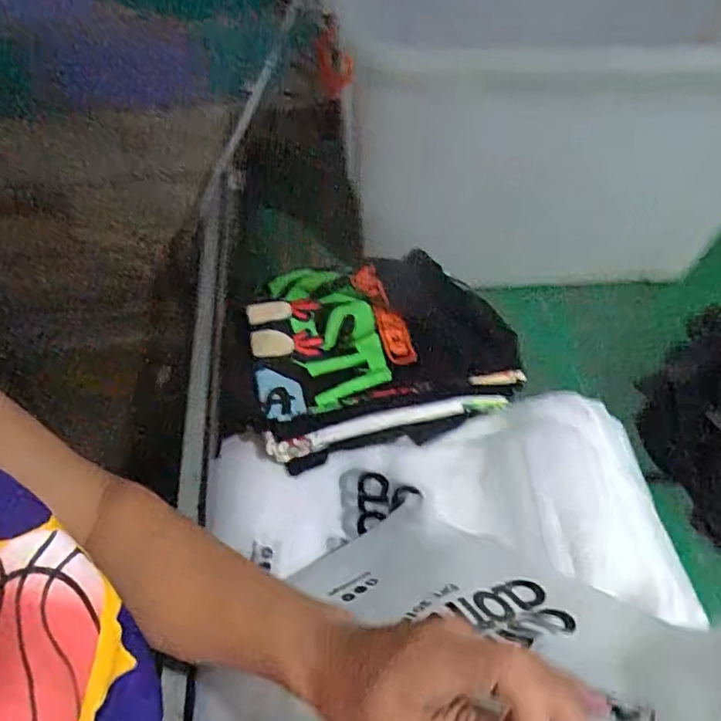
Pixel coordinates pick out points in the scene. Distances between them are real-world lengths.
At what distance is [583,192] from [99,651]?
85.0cm

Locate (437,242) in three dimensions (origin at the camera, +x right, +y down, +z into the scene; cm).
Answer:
(15.0, -23.2, 116.3)

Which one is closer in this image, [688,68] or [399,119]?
[688,68]

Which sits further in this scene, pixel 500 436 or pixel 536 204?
pixel 536 204

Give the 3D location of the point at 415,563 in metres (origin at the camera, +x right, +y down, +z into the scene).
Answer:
(0.050, 0.184, 0.540)

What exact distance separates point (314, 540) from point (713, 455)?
0.46m

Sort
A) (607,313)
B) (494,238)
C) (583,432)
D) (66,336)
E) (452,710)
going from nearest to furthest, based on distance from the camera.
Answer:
1. (452,710)
2. (583,432)
3. (66,336)
4. (607,313)
5. (494,238)

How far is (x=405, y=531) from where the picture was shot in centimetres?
56.9

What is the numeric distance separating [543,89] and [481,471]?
0.45 m

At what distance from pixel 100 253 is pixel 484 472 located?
53.6 centimetres

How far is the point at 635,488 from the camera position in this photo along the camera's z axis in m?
0.57

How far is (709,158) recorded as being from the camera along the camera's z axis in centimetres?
80.8

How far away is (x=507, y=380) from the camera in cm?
62.3

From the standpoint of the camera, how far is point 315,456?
0.61m

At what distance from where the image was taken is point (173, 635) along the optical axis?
1.178ft

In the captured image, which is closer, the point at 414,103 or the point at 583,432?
the point at 583,432

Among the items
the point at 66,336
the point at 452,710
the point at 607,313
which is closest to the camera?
the point at 452,710

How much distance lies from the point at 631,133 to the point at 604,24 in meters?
0.23

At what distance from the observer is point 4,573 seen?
0.875ft

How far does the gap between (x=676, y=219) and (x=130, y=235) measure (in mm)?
811

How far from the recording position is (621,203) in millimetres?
908

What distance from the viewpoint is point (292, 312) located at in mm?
639

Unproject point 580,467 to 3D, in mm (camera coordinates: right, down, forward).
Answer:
(215, 105, 582)
